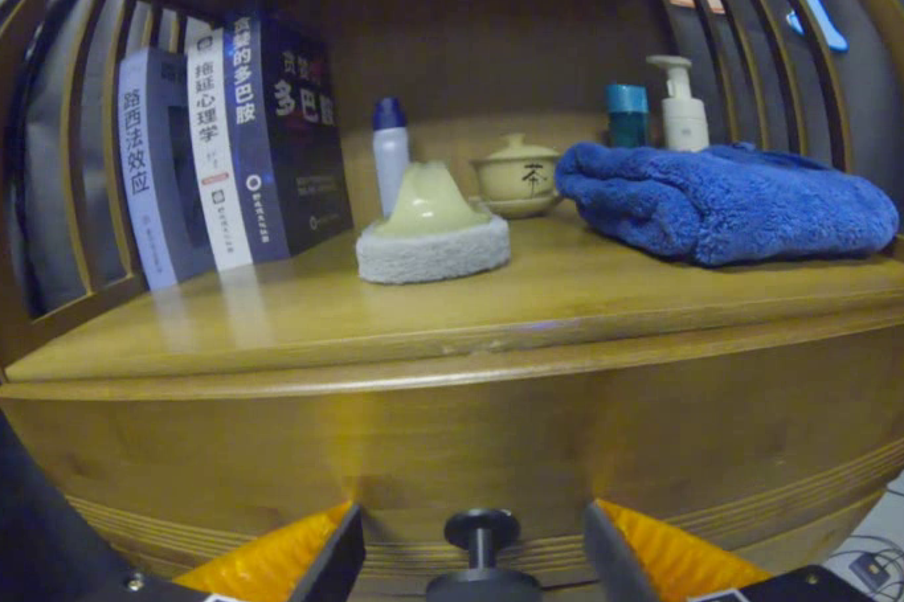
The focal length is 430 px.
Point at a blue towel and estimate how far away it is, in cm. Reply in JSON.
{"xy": [727, 199], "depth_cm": 14.9}
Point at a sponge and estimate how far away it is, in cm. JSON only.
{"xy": [433, 229], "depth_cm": 18.0}
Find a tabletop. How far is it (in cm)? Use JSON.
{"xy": [257, 349], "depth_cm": 13.2}
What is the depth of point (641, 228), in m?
0.20
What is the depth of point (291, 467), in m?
0.13
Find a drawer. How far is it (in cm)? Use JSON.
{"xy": [482, 453], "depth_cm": 12.9}
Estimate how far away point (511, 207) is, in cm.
33.9
